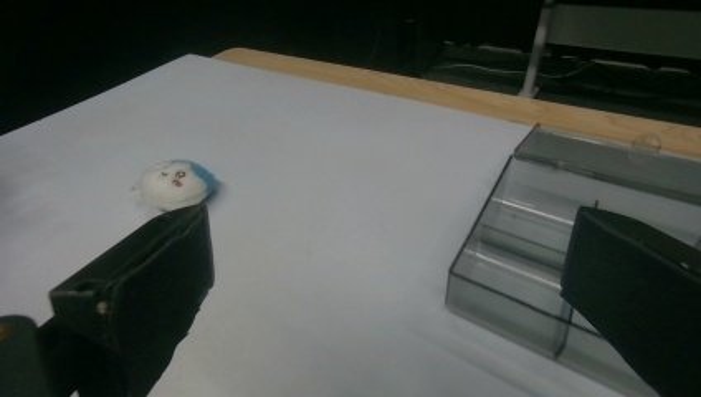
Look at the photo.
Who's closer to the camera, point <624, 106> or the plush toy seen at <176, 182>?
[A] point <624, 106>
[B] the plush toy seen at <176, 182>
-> [B]
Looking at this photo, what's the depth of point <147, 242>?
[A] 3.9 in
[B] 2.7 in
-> [B]
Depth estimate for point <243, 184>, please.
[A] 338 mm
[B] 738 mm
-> [A]
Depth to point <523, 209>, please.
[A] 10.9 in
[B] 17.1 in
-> [A]
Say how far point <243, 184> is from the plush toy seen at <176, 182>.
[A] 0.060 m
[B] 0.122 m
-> [A]
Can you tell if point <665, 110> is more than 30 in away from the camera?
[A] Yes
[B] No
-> [A]
